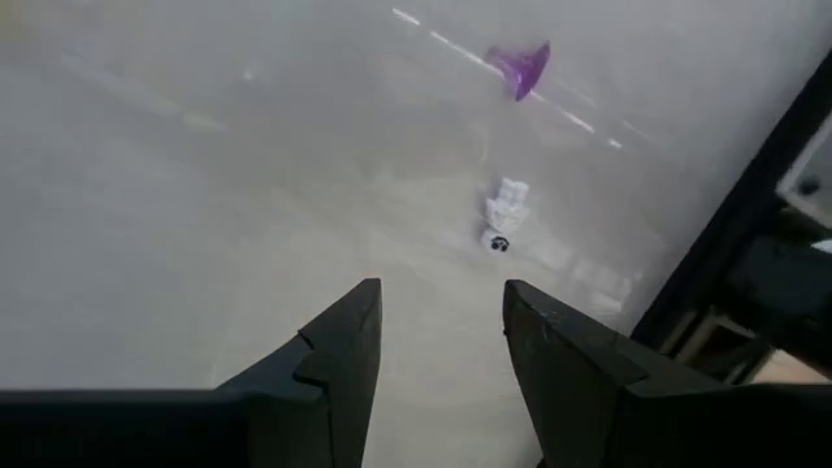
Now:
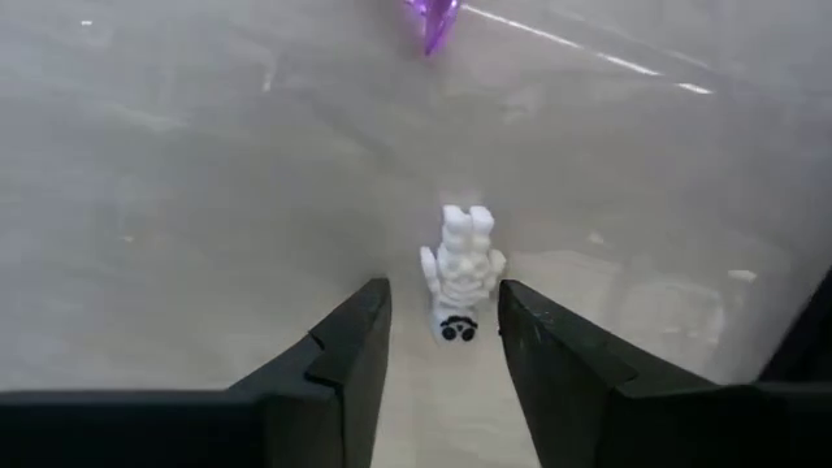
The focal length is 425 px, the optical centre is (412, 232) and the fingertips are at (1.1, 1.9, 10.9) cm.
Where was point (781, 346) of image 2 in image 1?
[650, 306]
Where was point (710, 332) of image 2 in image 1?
[619, 297]
